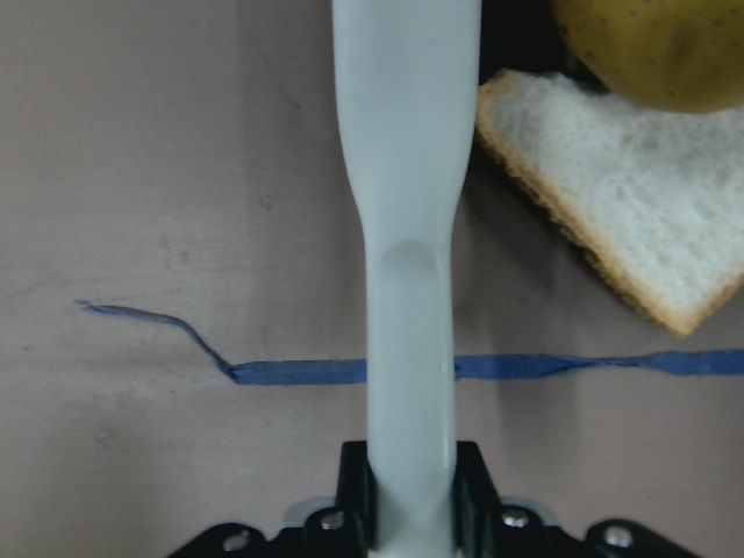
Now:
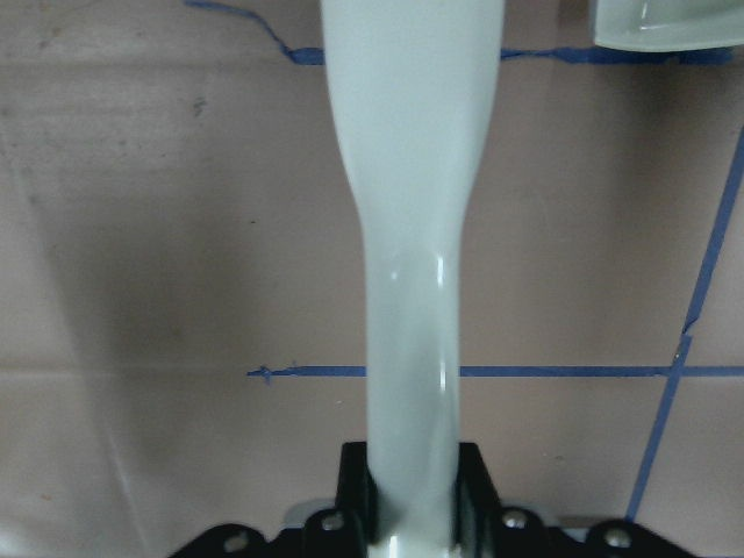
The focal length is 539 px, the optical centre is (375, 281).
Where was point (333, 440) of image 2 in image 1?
out of view
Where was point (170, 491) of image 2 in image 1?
out of view
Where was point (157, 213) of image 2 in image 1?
out of view
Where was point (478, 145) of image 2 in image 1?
moved
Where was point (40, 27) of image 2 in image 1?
out of view
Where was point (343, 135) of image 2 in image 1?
moved
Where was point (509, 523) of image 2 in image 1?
on the gripper
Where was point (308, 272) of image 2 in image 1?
out of view
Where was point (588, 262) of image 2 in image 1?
out of view
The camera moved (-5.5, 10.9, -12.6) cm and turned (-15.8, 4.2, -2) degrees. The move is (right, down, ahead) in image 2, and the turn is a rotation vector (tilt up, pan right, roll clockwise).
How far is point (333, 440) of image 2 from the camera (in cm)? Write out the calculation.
In image 1: out of view, so can't triangulate
Depth by eye ~ 47.4 cm
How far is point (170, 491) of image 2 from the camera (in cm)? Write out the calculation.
In image 1: out of view, so can't triangulate
Depth by eye ~ 50.5 cm
